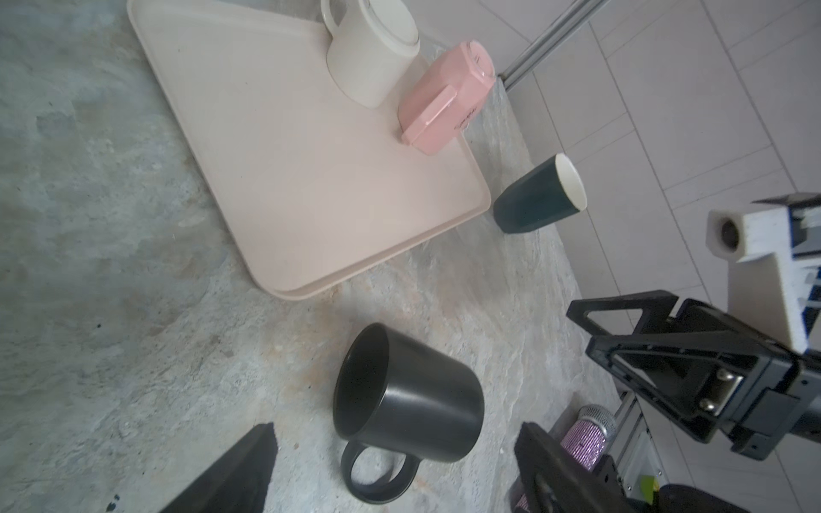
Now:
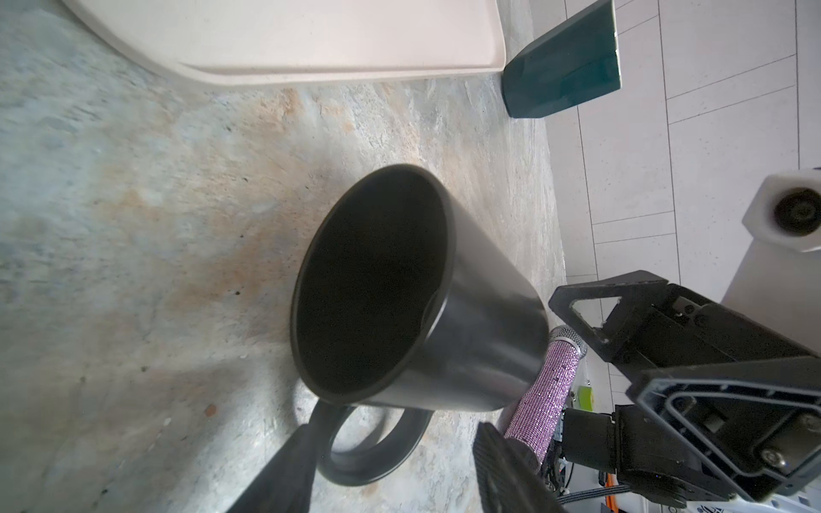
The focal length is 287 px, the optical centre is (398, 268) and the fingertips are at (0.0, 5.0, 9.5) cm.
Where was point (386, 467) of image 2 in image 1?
[389, 496]
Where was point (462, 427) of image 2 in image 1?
[465, 488]
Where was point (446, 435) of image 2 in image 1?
[448, 491]
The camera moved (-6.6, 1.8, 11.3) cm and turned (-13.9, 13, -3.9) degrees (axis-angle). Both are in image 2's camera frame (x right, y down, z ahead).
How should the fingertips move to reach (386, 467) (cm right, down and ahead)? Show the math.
Match in image 1: (389, 496)
Lens distortion: small
Corrected for the turn = (389, 496) rotated by (13.9, -13, 3.9) degrees = (316, 402)
Parallax in x = 316 - 386 = -70 px
Pixels from centre = 316 - 398 = -82 px
Depth = (focal length * move right - pixels from centre * move ahead) / parallax = (287 * (-6.6) - (-82) * 11.3) / (-70) = (-1894.2 - (-926.6)) / (-70) = -967.6 / (-70) = 13.8 cm
Right of the camera ~ -0.6 cm
Down from the camera ~ 8.9 cm
Offset = (right, down, depth) - fingertips = (-0.6, 8.9, 13.8) - (0.0, 5.0, 9.5) = (-0.6, 3.9, 4.3) cm
Between the fingers? no
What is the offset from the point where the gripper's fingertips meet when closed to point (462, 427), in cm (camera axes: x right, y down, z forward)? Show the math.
Match in image 1: (465, 488)
Lens distortion: small
Corrected for the turn = (465, 488) rotated by (13.9, -13, 3.9) degrees = (383, 392)
Parallax in x = 383 - 462 = -79 px
Pixels from centre = 383 - 398 = -15 px
Depth = (focal length * move right - pixels from centre * move ahead) / parallax = (287 * (-6.6) - (-15) * 11.3) / (-79) = (-1894.2 - (-169.5)) / (-79) = -1724.7 / (-79) = 21.8 cm
Right of the camera ~ 4.9 cm
Down from the camera ~ 11.3 cm
Offset = (right, down, depth) - fingertips = (4.9, 11.3, 21.8) - (0.0, 5.0, 9.5) = (4.9, 6.3, 12.3) cm
Between the fingers? no
